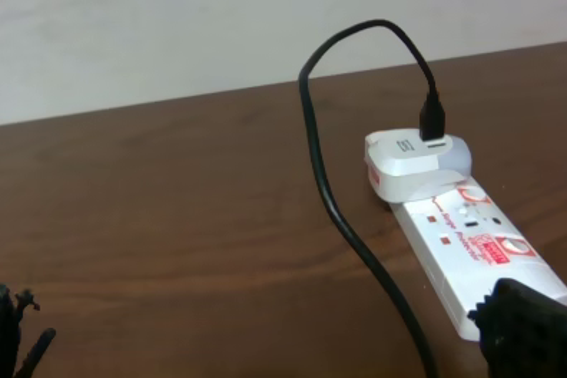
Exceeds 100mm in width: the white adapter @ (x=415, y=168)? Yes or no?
No.
